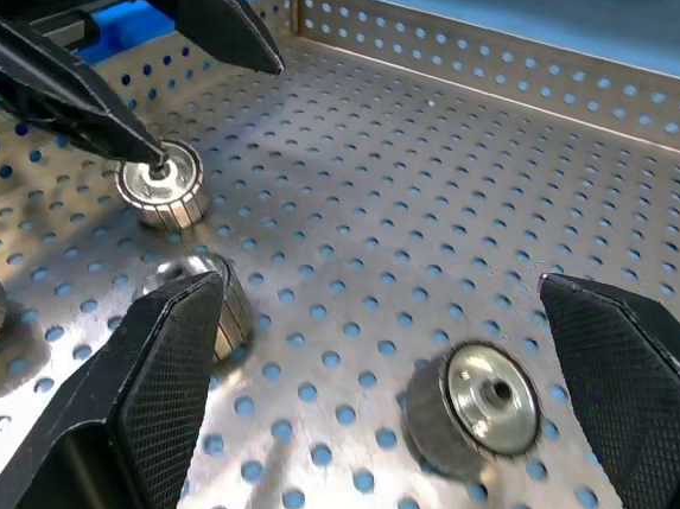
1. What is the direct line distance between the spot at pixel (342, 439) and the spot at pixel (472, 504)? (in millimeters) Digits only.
43
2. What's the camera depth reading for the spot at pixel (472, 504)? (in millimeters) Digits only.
139
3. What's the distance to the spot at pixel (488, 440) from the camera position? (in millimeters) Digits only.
129
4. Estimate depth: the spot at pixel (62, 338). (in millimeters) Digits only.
167
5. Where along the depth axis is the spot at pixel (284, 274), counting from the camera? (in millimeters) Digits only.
195
